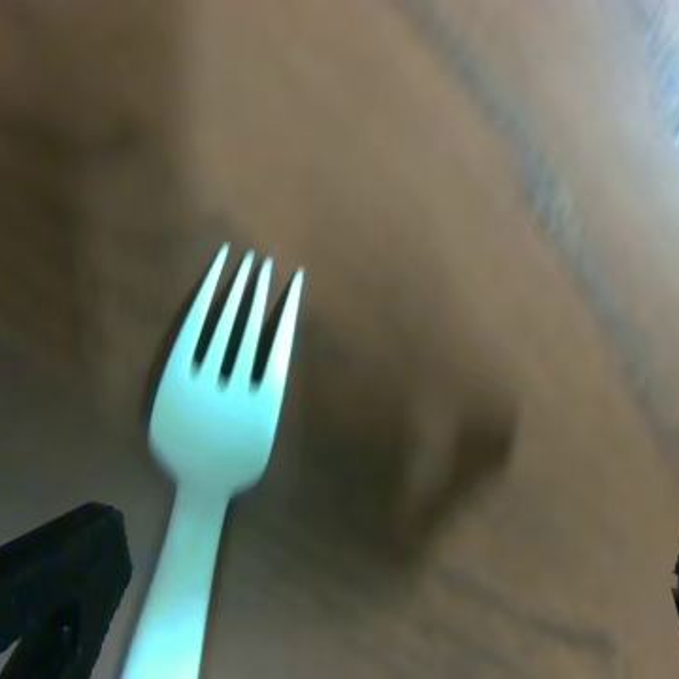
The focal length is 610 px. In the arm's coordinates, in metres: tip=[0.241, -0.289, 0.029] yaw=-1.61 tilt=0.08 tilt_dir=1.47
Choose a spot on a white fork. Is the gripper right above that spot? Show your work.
White fork: pixel (217, 412)
Where the gripper would land: (413, 420)
Error right in the picture ≈ -0.042 m
Error up in the picture ≈ 0.002 m
Picture right, in the arm's axes = (cos(yaw), sin(yaw)) = (cos(-1.61), sin(-1.61)) = (-0.039, -0.999)
Picture up, in the arm's axes = (-sin(yaw), cos(yaw)) = (0.999, -0.039)
Move = error right × picture right + error up × picture up = -0.042 × (-0.039, -0.999) + 0.002 × (0.999, -0.039) = (0.004, 0.042) m
New position = tip + move = (0.241, -0.289) + (0.004, 0.042) = (0.245, -0.247) m
Length of the move = √(0.004² + 0.042²) = 0.042 m
Lined up (within 0.02 m)? 0.042 ≥ 0.02, so no
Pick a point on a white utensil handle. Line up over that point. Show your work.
White utensil handle: pixel (166, 644)
Where the gripper would land: (413, 420)
Error right in the picture ≈ -0.068 m
Error up in the picture ≈ -0.078 m
Picture right, in the arm's axes = (cos(yaw), sin(yaw)) = (cos(-1.61), sin(-1.61)) = (-0.039, -0.999)
Picture up, in the arm's axes = (-sin(yaw), cos(yaw)) = (0.999, -0.039)
Move = error right × picture right + error up × picture up = -0.068 × (-0.039, -0.999) + (-0.078) × (0.999, -0.039) = (-0.075, 0.071) m
New position = tip + move = (0.241, -0.289) + (-0.075, 0.071) = (0.166, -0.218) m
Length of the move = √((-0.075)² + 0.071²) = 0.103 m
Lined up already (within 0.02 m)? 0.103 ≥ 0.02, so no
